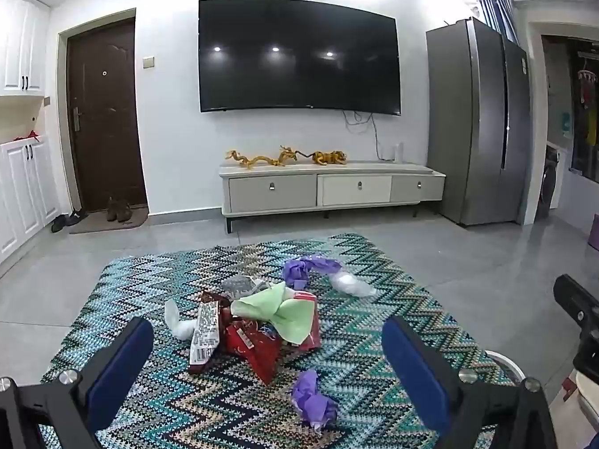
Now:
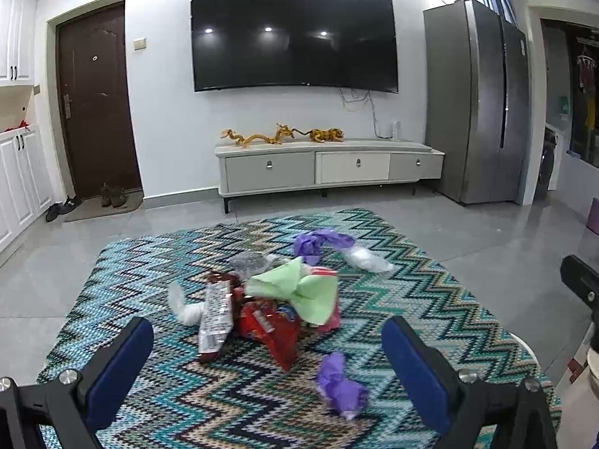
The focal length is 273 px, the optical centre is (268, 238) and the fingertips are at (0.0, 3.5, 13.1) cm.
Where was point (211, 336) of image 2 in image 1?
[200, 350]
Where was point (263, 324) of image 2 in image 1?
[245, 341]
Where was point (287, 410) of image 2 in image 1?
[264, 419]
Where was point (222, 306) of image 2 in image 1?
[212, 324]
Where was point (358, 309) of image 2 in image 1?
[339, 330]
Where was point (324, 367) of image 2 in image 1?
[300, 382]
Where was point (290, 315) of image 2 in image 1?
[271, 335]
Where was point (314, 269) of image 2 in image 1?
[297, 293]
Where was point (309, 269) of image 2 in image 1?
[292, 293]
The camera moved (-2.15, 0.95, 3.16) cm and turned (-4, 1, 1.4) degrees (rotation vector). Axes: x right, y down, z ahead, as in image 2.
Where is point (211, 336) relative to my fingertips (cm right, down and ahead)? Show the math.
Same point in image 1: (200, 350)
Lens distortion: too large to triangulate
Depth by eye ≈ 27.1 cm
Right of the camera ≈ -6.0 cm
Down from the camera ≈ 10.4 cm
From the fingertips = (right, down, depth) - fingertips = (-6.0, 10.4, 27.1) - (0.0, 3.5, 13.1) = (-6.0, 6.9, 14.0) cm
Between the fingers? no
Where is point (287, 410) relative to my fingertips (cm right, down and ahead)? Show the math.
Same point in image 1: (264, 419)
Lens distortion: too large to triangulate
Depth by eye ≈ 21.5 cm
Right of the camera ≈ 1.7 cm
Down from the camera ≈ 15.9 cm
From the fingertips = (right, down, depth) - fingertips = (1.7, 15.9, 21.5) - (0.0, 3.5, 13.1) = (1.7, 12.4, 8.4) cm
Between the fingers? no
